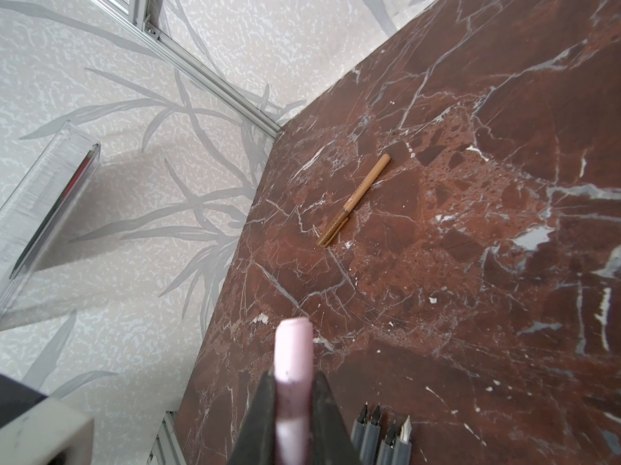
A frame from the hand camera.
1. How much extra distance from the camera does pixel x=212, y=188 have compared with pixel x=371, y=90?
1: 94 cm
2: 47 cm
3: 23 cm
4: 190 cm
3
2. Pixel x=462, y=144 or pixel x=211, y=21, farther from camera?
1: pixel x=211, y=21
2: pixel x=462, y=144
1
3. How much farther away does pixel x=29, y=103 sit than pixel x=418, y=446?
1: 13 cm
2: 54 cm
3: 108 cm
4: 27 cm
4
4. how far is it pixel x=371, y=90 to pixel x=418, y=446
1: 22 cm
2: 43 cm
2
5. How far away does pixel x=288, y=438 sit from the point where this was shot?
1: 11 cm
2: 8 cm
2
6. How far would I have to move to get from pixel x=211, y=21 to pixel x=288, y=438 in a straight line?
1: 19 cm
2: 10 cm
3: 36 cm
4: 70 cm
4
